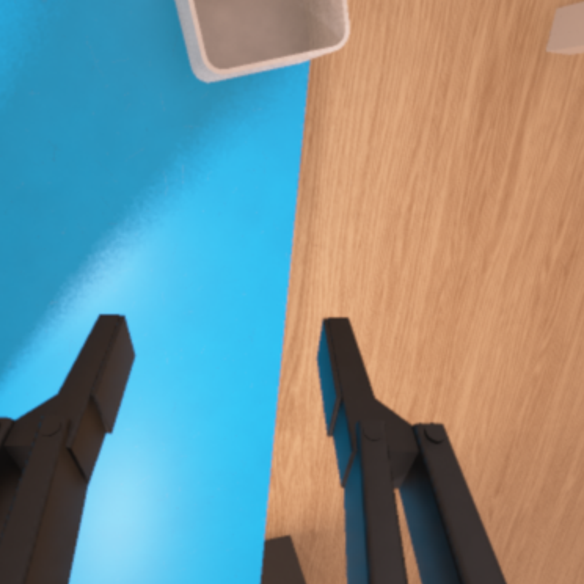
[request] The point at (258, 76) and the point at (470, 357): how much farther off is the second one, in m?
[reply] Roughly 1.26 metres.
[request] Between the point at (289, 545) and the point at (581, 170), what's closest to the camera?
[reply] The point at (581, 170).
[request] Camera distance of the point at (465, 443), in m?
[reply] Roughly 1.85 metres.
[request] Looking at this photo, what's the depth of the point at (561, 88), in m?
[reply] Roughly 1.28 metres.
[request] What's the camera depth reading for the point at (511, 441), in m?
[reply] Roughly 1.95 metres.
